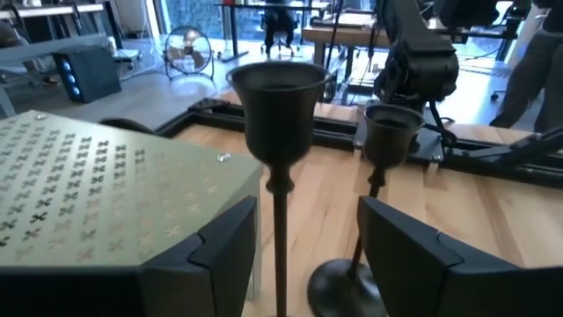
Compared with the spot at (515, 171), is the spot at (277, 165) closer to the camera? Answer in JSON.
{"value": true}

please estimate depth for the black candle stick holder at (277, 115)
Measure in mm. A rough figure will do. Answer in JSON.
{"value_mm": 88}

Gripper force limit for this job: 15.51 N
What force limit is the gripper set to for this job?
15.51 N

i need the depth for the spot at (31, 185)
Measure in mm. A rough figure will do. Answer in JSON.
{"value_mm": 154}

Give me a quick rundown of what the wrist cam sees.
Two dark, tall-stemmed holders with cup-shaped tops stand on a wooden work surface, with a pale metal box with cross-shaped cutouts on the left. Black gripper fingers come in from the bottom, and part of a black robot arm is behind the holders. The background is a workspace with desks, a floor fan and a person at the right edge.

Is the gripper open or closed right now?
It's open, with a clear gap between the fingers.

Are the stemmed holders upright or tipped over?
Both upright

